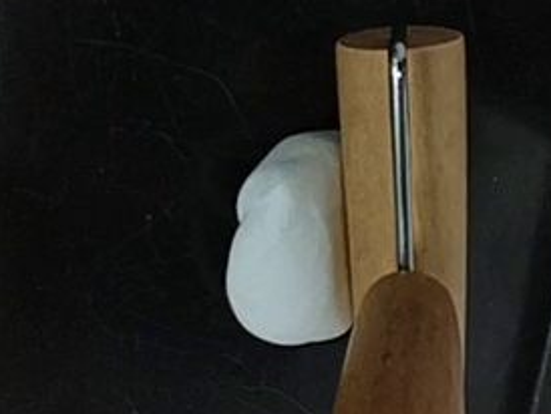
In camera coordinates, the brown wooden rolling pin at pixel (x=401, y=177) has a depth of 15.1cm.
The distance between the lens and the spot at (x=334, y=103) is 18.9cm.
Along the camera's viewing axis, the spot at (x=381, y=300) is 14.1cm out.
